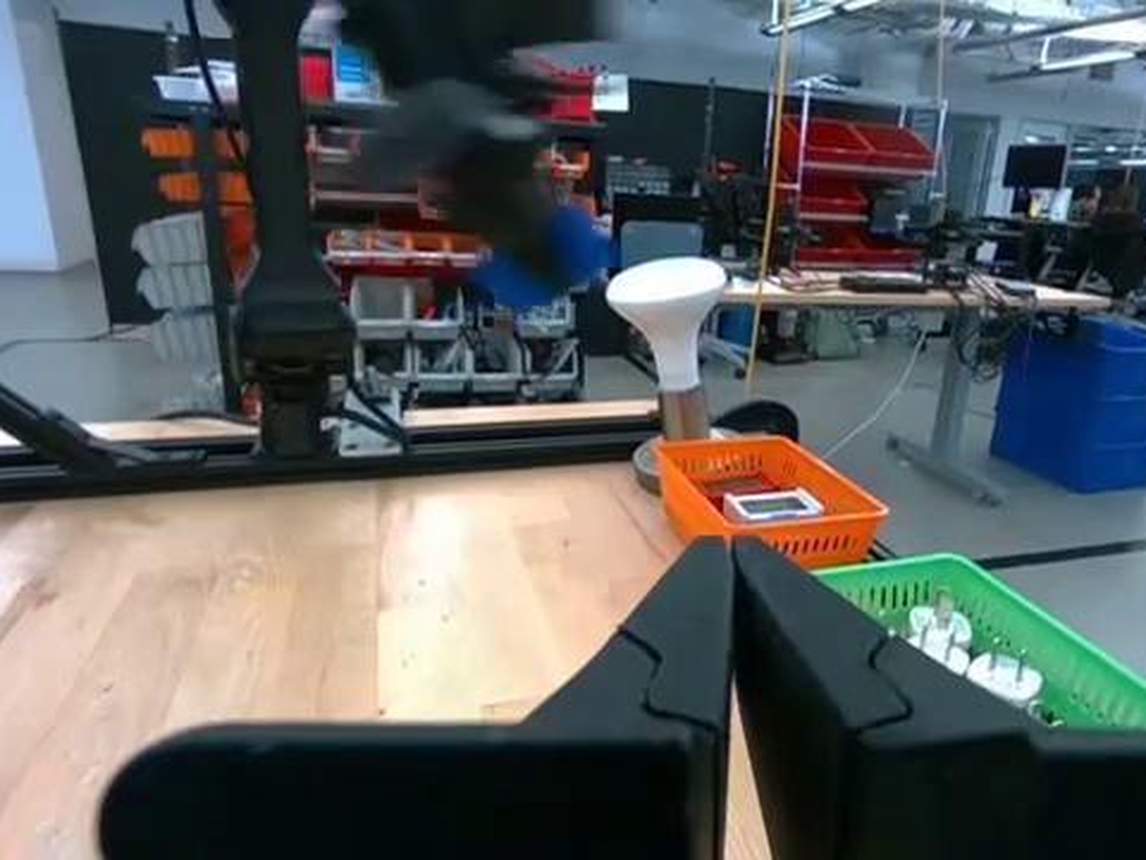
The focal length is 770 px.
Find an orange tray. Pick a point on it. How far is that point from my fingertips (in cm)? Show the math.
Where the fingertips would meet: pixel (725, 565), depth ≈ 10.9 cm
Orange tray: pixel (824, 541), depth ≈ 48.3 cm
Forward = object depth − fingertip depth = 48.3 − 10.9 = 37.4 cm
Right of the fingertips ≈ 9.9 cm
Down from the fingertips ≈ 4.9 cm
Total distance = √(forward² + right² + down²) = √(37.4² + 9.9² + 4.9²) = 39.0 cm
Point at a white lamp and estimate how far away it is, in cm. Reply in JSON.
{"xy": [664, 290], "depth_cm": 58.7}
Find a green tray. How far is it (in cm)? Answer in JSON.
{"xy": [1101, 696], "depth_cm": 34.0}
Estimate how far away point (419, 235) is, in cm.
218.9
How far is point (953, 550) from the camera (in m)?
2.518
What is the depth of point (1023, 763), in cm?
3.6
